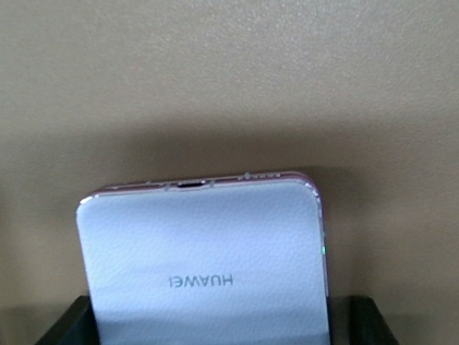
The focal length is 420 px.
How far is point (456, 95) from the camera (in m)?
0.128
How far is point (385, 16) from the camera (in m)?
0.125
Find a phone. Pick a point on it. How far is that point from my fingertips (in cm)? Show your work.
Where the fingertips would meet: pixel (226, 306), depth: about 16.4 cm
Phone: pixel (204, 268), depth: about 12.7 cm
Ahead = object depth - fingertip depth = 12.7 - 16.4 = -3.7 cm
Right of the fingertips: about -0.4 cm
Down from the fingertips: about -2.6 cm
Distance = sqrt(ahead^2 + right^2 + down^2) = sqrt((-3.7)^2 + (-0.4)^2 + (-2.6)^2) = 4.5 cm
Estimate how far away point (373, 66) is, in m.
0.128
